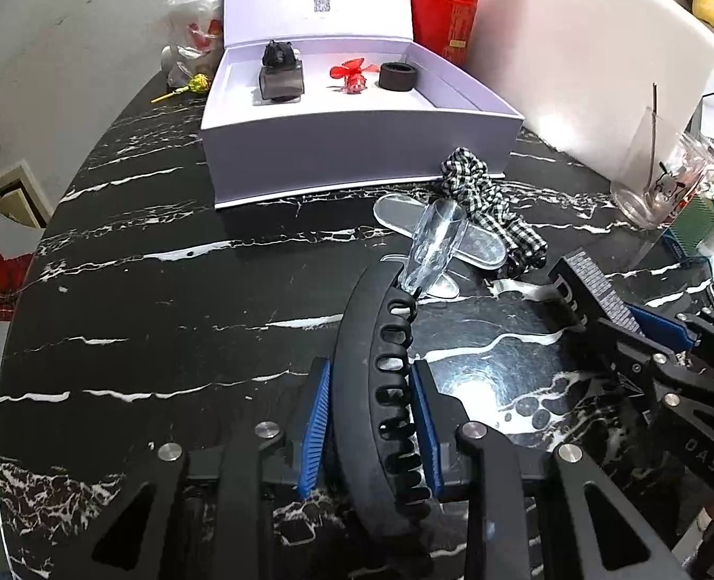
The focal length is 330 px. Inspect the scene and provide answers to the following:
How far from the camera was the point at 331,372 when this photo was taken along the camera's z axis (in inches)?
4.56

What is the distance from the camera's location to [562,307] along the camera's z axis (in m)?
0.17

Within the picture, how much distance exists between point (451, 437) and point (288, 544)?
8.2 cm

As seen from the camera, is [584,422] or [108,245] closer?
[584,422]

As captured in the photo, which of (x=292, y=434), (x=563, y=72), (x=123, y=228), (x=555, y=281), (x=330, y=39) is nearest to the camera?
(x=292, y=434)

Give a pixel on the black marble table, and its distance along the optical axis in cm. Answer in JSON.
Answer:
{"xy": [156, 297], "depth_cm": 15.4}

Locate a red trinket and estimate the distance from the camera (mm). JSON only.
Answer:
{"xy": [349, 77], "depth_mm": 293}

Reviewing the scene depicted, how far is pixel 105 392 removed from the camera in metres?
0.12

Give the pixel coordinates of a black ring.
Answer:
(398, 77)

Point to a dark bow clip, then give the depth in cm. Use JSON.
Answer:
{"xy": [280, 75], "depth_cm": 26.1}

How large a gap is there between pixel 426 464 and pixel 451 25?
445mm

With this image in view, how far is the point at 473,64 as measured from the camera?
1.141ft

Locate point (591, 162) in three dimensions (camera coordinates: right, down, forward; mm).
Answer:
(266, -144, 277)

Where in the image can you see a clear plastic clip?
[436, 239]

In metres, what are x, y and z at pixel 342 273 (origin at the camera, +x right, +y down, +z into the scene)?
(-0.008, -0.009, 0.172)

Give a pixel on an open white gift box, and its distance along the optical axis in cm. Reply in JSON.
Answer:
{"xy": [358, 159], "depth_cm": 19.6}

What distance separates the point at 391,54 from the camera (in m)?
0.32

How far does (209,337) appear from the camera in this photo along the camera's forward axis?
14.4cm

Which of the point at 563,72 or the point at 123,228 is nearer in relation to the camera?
the point at 123,228

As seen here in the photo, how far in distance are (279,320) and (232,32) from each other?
0.33m

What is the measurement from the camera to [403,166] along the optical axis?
21.0 centimetres

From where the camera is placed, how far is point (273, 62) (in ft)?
0.83

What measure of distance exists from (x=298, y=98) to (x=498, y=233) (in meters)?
0.25
